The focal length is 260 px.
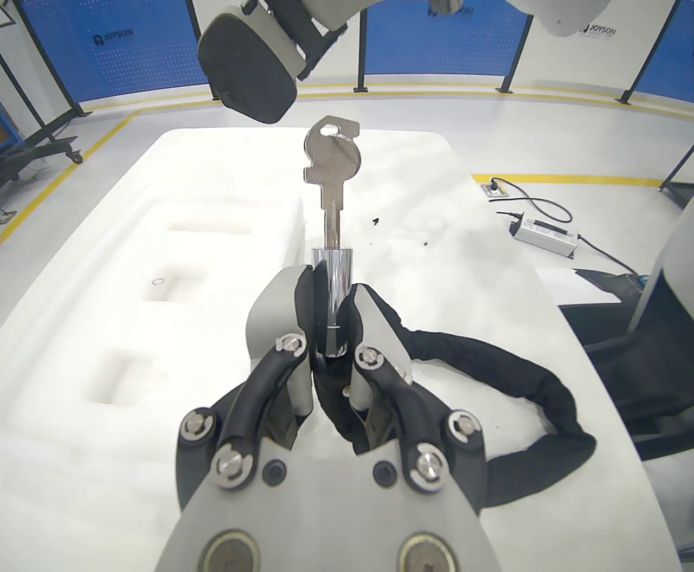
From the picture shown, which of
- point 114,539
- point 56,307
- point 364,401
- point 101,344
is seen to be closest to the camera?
point 364,401

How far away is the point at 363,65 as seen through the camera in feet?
7.85

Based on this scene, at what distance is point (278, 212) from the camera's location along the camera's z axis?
30.5 centimetres

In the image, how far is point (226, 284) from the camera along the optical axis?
0.24 m

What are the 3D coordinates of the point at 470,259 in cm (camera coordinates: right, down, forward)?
(17.0, -4.0, 31.4)

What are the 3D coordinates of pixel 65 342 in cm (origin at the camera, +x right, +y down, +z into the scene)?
(-22.0, 4.2, 20.0)

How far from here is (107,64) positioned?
224.8 centimetres

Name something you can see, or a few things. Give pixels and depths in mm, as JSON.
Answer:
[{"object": "silver key", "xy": [331, 162], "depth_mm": 107}, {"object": "lock", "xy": [335, 271], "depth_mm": 110}]

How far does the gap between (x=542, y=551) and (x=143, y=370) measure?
1.007 ft

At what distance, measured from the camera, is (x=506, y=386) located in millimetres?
208

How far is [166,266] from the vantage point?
25.9 centimetres

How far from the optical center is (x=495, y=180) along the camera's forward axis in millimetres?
1535

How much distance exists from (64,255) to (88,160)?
238.7 cm

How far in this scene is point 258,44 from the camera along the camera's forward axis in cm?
9.8

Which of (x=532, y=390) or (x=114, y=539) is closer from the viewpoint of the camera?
(x=114, y=539)

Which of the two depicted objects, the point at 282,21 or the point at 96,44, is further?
the point at 96,44

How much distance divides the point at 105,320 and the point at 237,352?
128 millimetres

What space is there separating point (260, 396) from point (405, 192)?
0.41 metres
